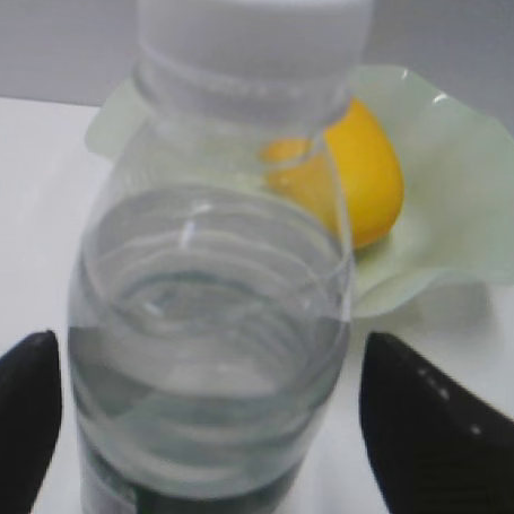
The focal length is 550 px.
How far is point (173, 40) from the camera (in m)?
0.32
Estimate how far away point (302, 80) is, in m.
0.33
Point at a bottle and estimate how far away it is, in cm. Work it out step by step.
Location: (210, 294)
Edge pixels: (85, 232), (351, 252)
Size in the image = √((351 - 85)² + (252 - 232)²) = 267 px
Real size ≈ 13.2 cm
Depth = focal length · real size / size in the image = 550 · 13.2 / 267 = 27.2 cm
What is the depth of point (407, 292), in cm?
20.1
